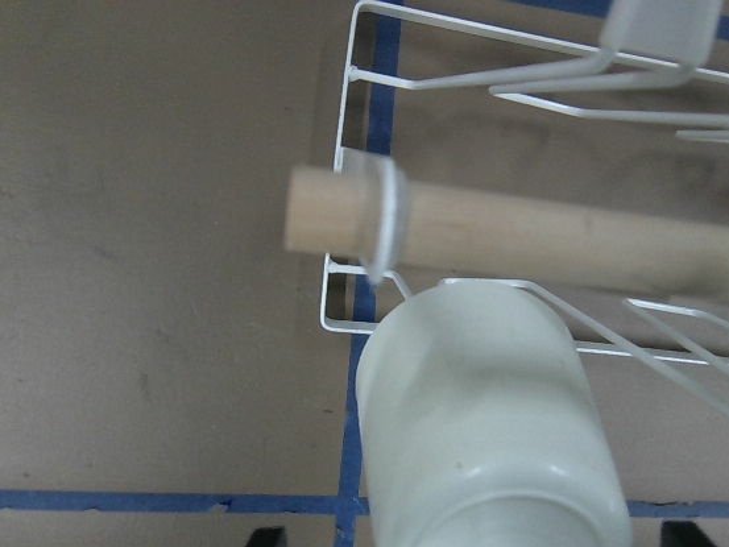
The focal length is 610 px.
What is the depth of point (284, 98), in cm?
24.8
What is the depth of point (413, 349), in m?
0.167
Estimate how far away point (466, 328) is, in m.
0.166
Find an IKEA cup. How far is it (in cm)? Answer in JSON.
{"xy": [498, 508], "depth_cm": 12.6}
